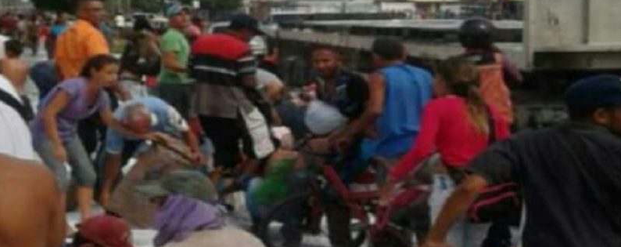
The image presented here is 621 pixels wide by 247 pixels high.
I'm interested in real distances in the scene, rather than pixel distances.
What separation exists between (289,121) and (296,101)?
2.92 ft

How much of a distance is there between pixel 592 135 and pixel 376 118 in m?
3.03

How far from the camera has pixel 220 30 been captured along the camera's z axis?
883 centimetres

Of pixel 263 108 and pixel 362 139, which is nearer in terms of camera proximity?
pixel 362 139

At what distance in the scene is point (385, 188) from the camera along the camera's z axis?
654cm

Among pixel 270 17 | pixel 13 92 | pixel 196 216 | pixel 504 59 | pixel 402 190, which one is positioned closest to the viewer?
pixel 196 216

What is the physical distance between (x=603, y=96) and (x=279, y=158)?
377cm

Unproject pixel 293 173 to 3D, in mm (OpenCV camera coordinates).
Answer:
(-99, 296, 7393)

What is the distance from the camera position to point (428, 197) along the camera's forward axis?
20.1 ft

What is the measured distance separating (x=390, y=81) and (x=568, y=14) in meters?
1.71

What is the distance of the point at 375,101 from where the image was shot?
697cm

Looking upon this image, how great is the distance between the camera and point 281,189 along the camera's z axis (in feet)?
24.6

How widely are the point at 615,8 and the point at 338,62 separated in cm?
184

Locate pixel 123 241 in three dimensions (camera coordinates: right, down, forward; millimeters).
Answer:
(-585, 368, 3920)

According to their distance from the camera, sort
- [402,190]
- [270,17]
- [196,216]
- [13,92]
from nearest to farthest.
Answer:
[196,216] < [13,92] < [402,190] < [270,17]

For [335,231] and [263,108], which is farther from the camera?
[263,108]

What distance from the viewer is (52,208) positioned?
2.58 metres

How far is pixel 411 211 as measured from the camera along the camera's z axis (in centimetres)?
627

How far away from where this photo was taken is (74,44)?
904cm

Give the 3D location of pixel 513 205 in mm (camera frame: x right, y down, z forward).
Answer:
(892, 358, 5505)

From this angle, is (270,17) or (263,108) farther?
(270,17)

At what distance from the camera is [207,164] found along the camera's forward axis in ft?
28.6

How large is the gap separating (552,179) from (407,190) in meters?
2.24
